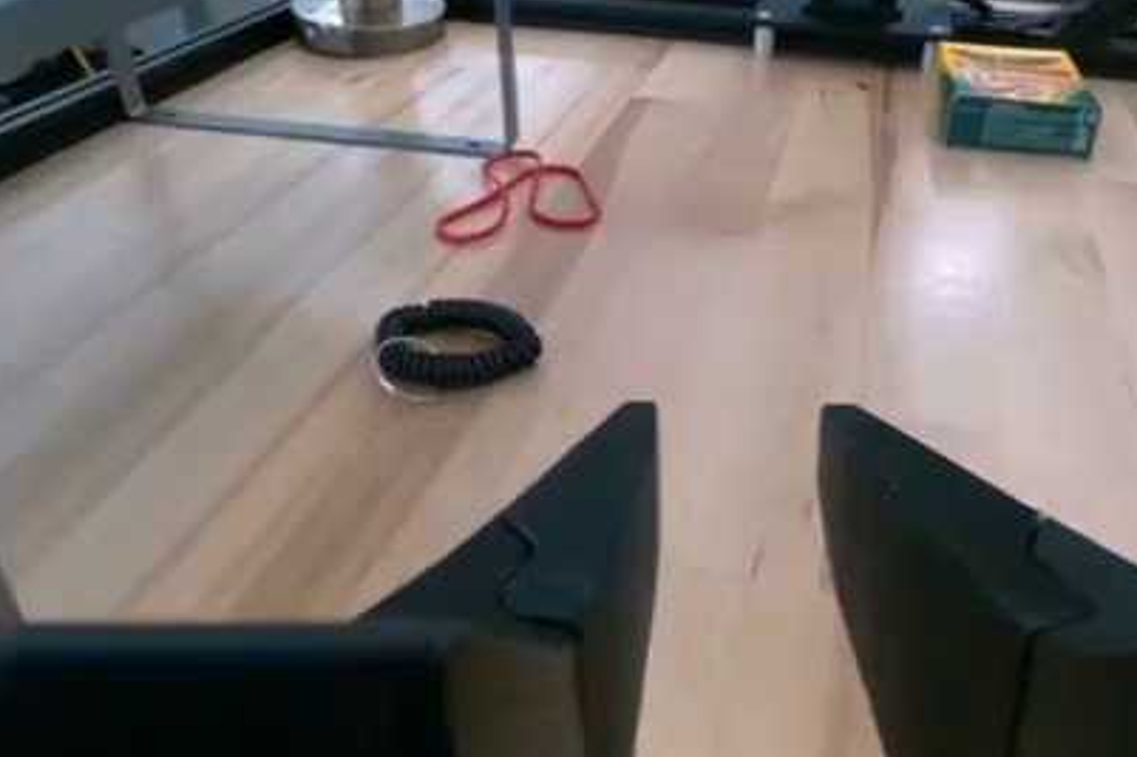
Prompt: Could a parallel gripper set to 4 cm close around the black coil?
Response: no

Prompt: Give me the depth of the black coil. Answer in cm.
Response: From the viewpoint of this photo, the black coil is 28.8 cm away.

